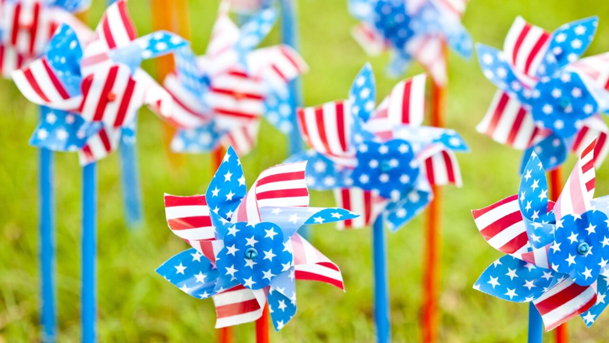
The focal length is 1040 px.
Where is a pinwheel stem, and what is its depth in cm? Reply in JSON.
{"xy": [47, 247], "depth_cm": 68.5}
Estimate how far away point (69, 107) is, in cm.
58.5
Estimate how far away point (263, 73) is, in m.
0.70
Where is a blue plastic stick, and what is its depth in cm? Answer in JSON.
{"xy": [380, 280], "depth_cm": 61.2}
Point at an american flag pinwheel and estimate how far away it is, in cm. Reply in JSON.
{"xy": [250, 242], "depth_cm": 50.6}
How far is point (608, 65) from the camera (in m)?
0.58
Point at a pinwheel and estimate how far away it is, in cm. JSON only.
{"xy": [378, 160], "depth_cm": 58.5}
